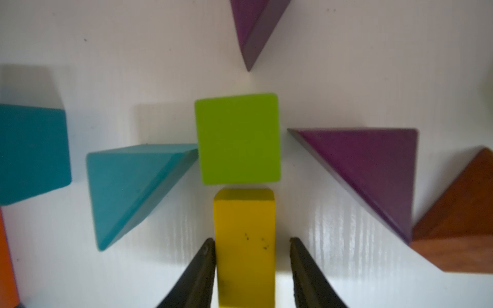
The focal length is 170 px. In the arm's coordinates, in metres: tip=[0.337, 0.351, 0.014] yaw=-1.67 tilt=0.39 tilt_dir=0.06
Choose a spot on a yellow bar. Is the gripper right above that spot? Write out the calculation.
Yellow bar: pixel (244, 221)
Spot straight below the gripper: (251, 249)
Offset right in the picture ≈ -0.003 m
Offset up in the picture ≈ 0.020 m
Picture right, in the arm's axes = (cos(yaw), sin(yaw)) = (cos(-1.67), sin(-1.67)) = (-0.099, -0.995)
Picture up, in the arm's axes = (-sin(yaw), cos(yaw)) = (0.995, -0.099)
Move = offset right · picture right + offset up · picture up = -0.003 · (-0.099, -0.995) + 0.020 · (0.995, -0.099) = (0.020, 0.001) m
New position = tip + move = (0.337, 0.351) + (0.020, 0.001) = (0.357, 0.352) m
Distance to move = √(0.020² + 0.001²) = 0.02002 m
Lined up (within 0.02 m)? 0.02002 ≥ 0.02, so no
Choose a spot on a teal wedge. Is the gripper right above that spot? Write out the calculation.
Teal wedge: pixel (133, 186)
Spot straight below the gripper: (251, 249)
Offset right in the picture ≈ -0.048 m
Offset up in the picture ≈ 0.038 m
Picture right, in the arm's axes = (cos(yaw), sin(yaw)) = (cos(-1.67), sin(-1.67)) = (-0.099, -0.995)
Picture up, in the arm's axes = (-sin(yaw), cos(yaw)) = (0.995, -0.099)
Move = offset right · picture right + offset up · picture up = -0.048 · (-0.099, -0.995) + 0.038 · (0.995, -0.099) = (0.043, 0.044) m
New position = tip + move = (0.337, 0.351) + (0.043, 0.044) = (0.380, 0.395) m
Distance to move = √(0.043² + 0.044²) = 0.062 m
Lined up (within 0.02 m)? 0.062 ≥ 0.02, so no
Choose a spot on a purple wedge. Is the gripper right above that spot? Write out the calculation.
Purple wedge: pixel (360, 170)
Spot straight below the gripper: (251, 249)
Offset right in the picture ≈ 0.043 m
Offset up in the picture ≈ 0.046 m
Picture right, in the arm's axes = (cos(yaw), sin(yaw)) = (cos(-1.67), sin(-1.67)) = (-0.099, -0.995)
Picture up, in the arm's axes = (-sin(yaw), cos(yaw)) = (0.995, -0.099)
Move = offset right · picture right + offset up · picture up = 0.043 · (-0.099, -0.995) + 0.046 · (0.995, -0.099) = (0.042, -0.047) m
New position = tip + move = (0.337, 0.351) + (0.042, -0.047) = (0.379, 0.304) m
Distance to move = √(0.042² + (-0.047)²) = 0.063 m
Lined up (within 0.02 m)? 0.063 ≥ 0.02, so no
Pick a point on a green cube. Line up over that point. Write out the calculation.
Green cube: pixel (237, 138)
Spot straight below the gripper: (251, 249)
Offset right in the picture ≈ -0.005 m
Offset up in the picture ≈ 0.058 m
Picture right, in the arm's axes = (cos(yaw), sin(yaw)) = (cos(-1.67), sin(-1.67)) = (-0.099, -0.995)
Picture up, in the arm's axes = (-sin(yaw), cos(yaw)) = (0.995, -0.099)
Move = offset right · picture right + offset up · picture up = -0.005 · (-0.099, -0.995) + 0.058 · (0.995, -0.099) = (0.058, -0.001) m
New position = tip + move = (0.337, 0.351) + (0.058, -0.001) = (0.395, 0.350) m
Distance to move = √(0.058² + (-0.001)²) = 0.058 m
Lined up already (within 0.02 m)? 0.058 ≥ 0.02, so no
